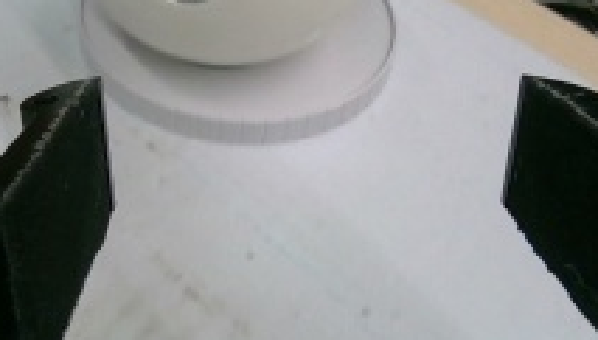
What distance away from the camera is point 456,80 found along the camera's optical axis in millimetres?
326

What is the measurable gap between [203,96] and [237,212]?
0.058 meters

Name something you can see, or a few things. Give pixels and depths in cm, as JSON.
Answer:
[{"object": "bowl", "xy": [242, 23], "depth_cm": 23.7}]

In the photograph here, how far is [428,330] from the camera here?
9.11 inches

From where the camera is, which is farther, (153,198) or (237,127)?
(237,127)

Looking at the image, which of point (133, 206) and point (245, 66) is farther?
point (245, 66)

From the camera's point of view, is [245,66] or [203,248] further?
[245,66]

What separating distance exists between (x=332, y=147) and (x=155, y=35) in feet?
0.308

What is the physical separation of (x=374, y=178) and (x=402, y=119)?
4.2 centimetres

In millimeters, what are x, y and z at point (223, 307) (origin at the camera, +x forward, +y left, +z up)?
(225, 28, -50)

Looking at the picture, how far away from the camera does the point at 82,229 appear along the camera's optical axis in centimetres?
9.7

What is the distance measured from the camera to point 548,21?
40.4 cm

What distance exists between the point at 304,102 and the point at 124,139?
83 millimetres

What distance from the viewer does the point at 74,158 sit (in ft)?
0.312

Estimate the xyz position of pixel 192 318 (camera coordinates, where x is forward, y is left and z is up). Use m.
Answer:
(0.221, 0.039, -0.054)

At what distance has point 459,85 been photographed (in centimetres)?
32.3

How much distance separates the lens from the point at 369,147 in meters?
0.286

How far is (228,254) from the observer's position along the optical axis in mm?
239
